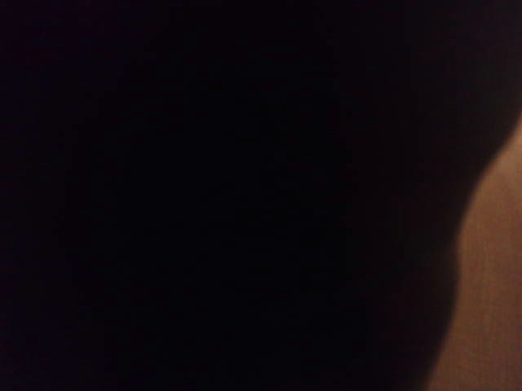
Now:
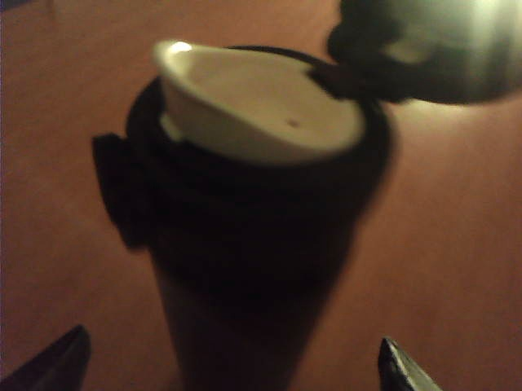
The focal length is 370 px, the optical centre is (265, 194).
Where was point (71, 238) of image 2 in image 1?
out of view
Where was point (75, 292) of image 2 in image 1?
out of view
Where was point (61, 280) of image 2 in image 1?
out of view
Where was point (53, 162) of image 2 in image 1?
out of view
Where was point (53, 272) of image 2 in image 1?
out of view
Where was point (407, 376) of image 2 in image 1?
on the gripper
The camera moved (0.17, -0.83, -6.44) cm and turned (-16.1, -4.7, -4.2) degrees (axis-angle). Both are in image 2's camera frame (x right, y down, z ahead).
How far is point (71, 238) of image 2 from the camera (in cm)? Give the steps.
In image 1: out of view, so can't triangulate
Depth ≈ 30.2 cm
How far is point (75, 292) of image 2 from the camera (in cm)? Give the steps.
In image 1: out of view, so can't triangulate
Depth ≈ 27.0 cm
